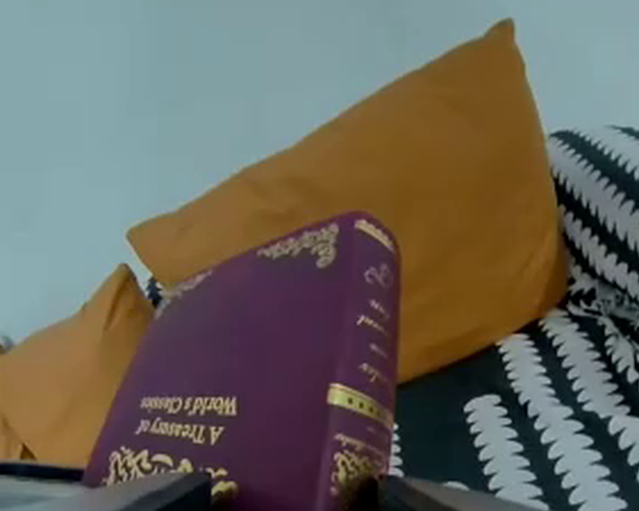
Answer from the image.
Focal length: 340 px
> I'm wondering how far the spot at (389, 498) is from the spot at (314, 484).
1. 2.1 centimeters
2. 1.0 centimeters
1
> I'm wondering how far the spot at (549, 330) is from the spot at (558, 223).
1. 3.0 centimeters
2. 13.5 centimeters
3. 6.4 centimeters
2
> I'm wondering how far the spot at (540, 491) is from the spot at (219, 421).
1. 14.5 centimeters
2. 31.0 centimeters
2
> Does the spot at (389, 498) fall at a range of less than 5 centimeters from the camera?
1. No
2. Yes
1
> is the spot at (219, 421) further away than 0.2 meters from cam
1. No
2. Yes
1
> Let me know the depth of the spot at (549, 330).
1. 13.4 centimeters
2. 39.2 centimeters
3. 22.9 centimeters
2
